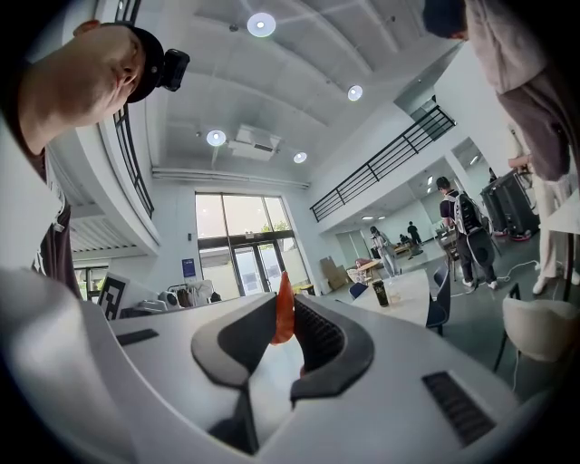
(1) Could you estimate how far the surface at (169, 211) is from the camera? Reply in plain English.
Solution: I'd estimate 2.99 m.
(2) Let me check the distance from the surface at (247, 104) to the surface at (200, 213). Reply in plain English.
Solution: approx 3.47 m
(3) Distance of the surface at (258, 213) from the lens? Reply in plain English.
Solution: Somewhere near 4.84 m.
(4) Which lies at a shorter distance from the camera: the surface at (200, 213) or the surface at (400, 217)? Reply in plain English.
Solution: That would be the surface at (200, 213).
